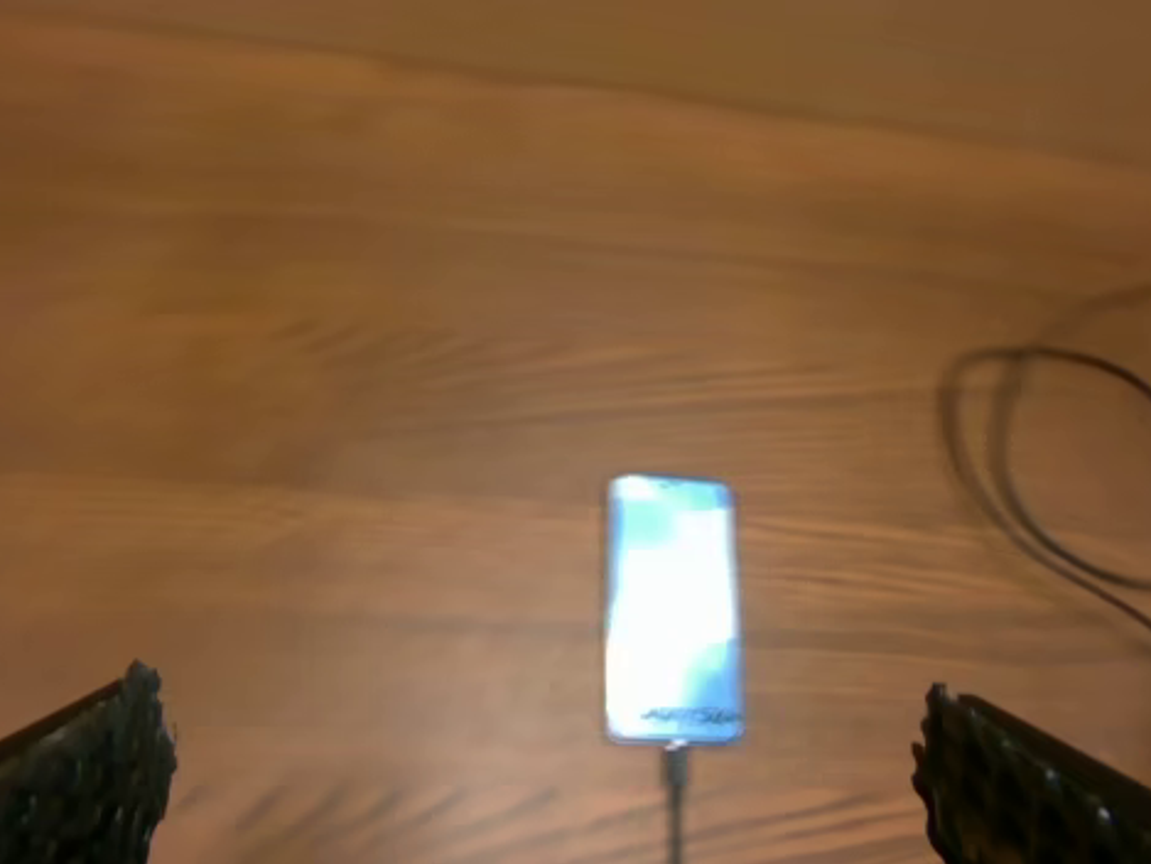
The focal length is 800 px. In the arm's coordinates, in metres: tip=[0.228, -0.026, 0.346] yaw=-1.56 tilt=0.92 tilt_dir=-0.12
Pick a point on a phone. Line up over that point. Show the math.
Phone: at (673, 602)
Where the gripper would land: (426, 804)
Gap right in the picture ≈ 0.137 m
Gap up in the picture ≈ 0.112 m
Picture right, in the arm's axes = (cos(yaw), sin(yaw)) = (cos(-1.56), sin(-1.56)) = (0.011, -1.000)
Picture up, in the arm's axes = (-sin(yaw), cos(yaw)) = (1.000, 0.011)
Move = gap right × picture right + gap up × picture up = 0.137 × (0.011, -1.000) + 0.112 × (1.000, 0.011) = (0.114, -0.136) m
Goal = tip + move = (0.228, -0.026) + (0.114, -0.136) = (0.342, -0.162) m
Distance to move = √(0.114² + (-0.136)²) = 0.177 m
Lined up before moving (within 0.02 m)? 0.177 ≥ 0.02, so no
